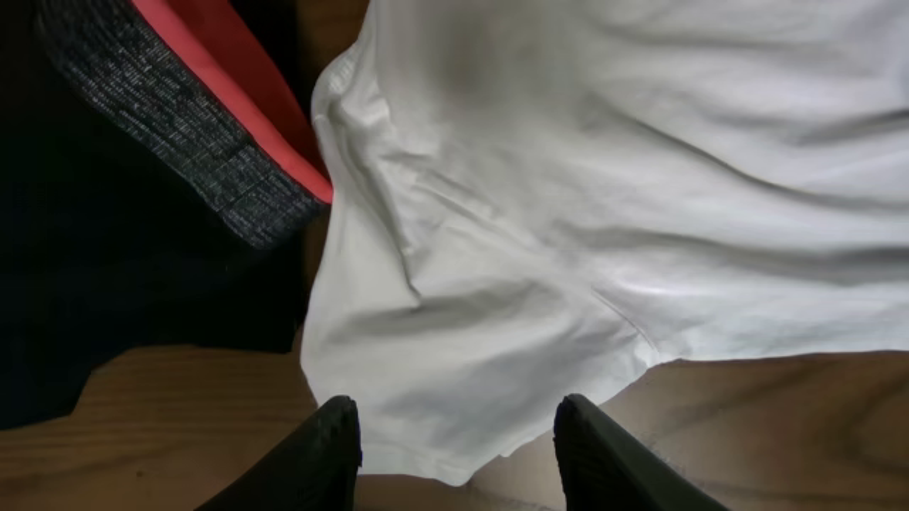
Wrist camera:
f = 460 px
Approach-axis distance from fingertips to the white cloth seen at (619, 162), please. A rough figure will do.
6 inches

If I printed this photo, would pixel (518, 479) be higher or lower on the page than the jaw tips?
lower

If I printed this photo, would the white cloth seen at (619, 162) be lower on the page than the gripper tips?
no

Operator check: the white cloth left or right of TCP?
right

